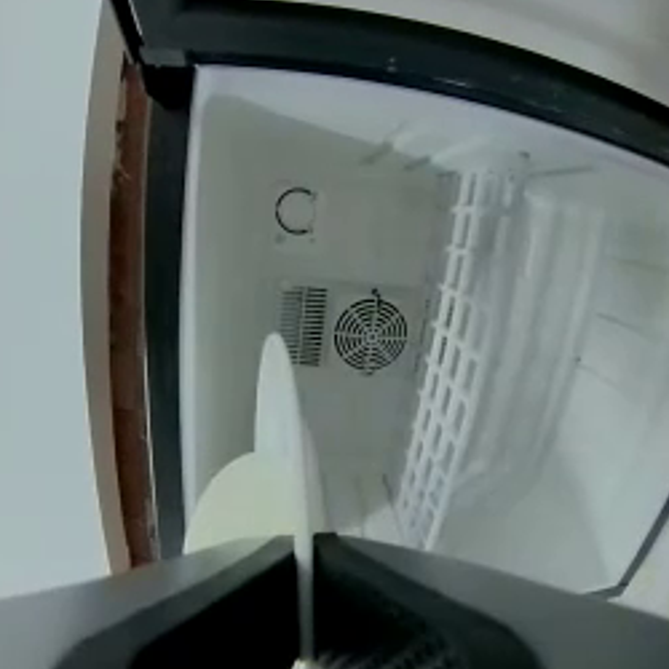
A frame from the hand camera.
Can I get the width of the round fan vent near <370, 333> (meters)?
roughly 0.079 m

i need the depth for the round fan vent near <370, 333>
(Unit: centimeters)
roughly 43.6 cm

